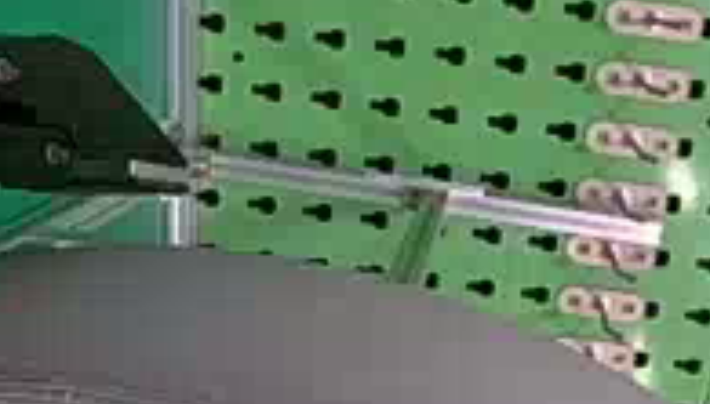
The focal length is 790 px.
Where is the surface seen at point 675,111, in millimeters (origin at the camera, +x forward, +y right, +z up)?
(618, 264, 76)

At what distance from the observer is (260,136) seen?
695 millimetres

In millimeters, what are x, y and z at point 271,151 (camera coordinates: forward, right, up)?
(704, -68, 43)

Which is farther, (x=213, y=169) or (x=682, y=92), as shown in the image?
(x=213, y=169)

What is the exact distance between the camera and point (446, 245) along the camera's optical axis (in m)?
0.689

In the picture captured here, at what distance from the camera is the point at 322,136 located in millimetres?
684

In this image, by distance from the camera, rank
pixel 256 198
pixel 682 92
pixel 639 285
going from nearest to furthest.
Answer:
pixel 682 92, pixel 639 285, pixel 256 198

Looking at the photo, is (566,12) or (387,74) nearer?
(566,12)

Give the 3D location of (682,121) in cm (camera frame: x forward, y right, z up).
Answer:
(61.9, 27.1, 6.7)

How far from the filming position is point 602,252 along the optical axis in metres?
0.662

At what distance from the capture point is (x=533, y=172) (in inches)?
25.79

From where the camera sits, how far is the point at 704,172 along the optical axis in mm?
625

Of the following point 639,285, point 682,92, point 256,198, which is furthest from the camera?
point 256,198

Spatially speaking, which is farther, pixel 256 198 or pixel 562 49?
pixel 256 198

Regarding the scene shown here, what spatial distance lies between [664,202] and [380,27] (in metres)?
0.278

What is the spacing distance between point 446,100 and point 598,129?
5.11 inches

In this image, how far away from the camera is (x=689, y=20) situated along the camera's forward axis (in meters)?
0.597

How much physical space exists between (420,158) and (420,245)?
0.567 feet

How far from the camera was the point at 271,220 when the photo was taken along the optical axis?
0.714 meters

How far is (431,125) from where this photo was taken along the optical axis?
2.172ft

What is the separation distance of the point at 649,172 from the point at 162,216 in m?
0.417

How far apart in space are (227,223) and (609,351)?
14.19 inches
